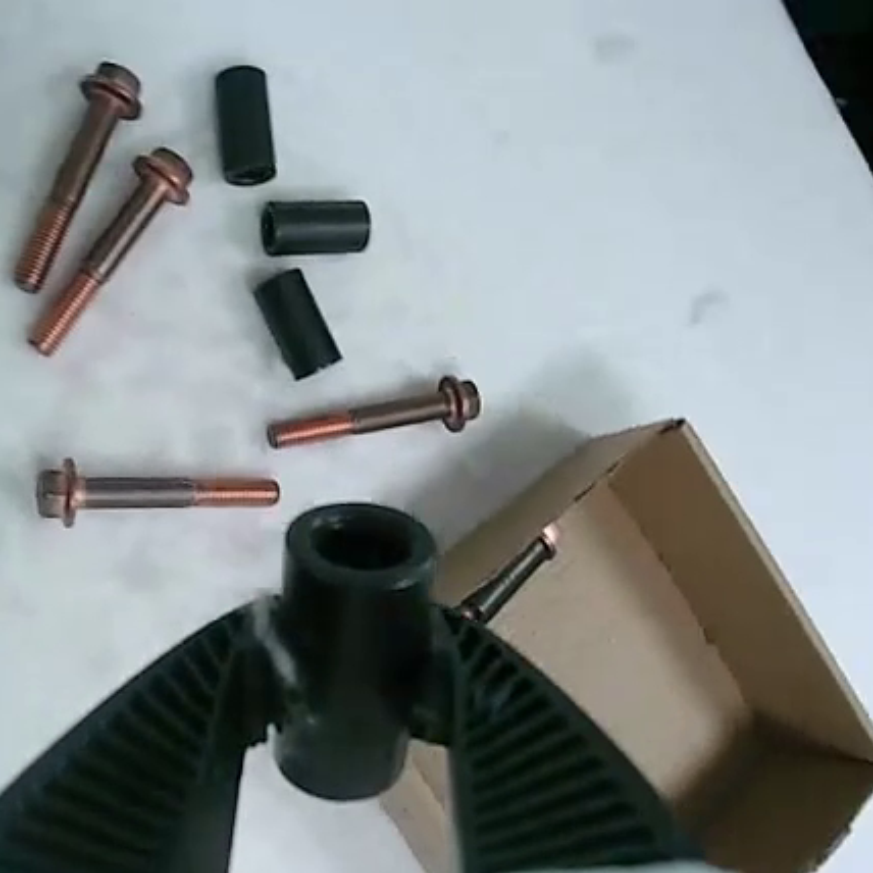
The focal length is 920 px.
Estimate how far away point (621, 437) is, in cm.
33.6
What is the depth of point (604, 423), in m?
0.361
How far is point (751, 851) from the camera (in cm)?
34.9
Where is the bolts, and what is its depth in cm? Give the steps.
Position in the image: (160, 492)
Opposite edges: (37, 492), (278, 492)
Size in pixels = 278 − 37 = 241 px
True size ≈ 7.3 cm
Distance = focal length × true size / size in pixels = 920 × 7.3 / 241 = 27.9 cm
